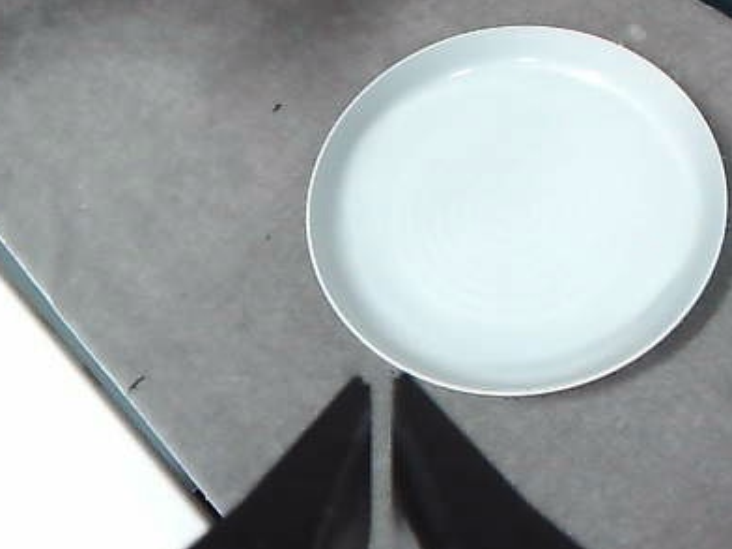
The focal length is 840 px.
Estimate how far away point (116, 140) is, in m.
0.469
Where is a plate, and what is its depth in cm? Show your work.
Location: (516, 206)
Opposite edges: (307, 211), (727, 211)
Apparent size = 727 - 307 = 420 px
Physical size: about 18.7 cm
Depth = focal length * physical size / apparent size = 840 * 18.7 / 420 = 37.4 cm
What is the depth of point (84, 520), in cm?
37.4
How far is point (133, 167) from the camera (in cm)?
45.8
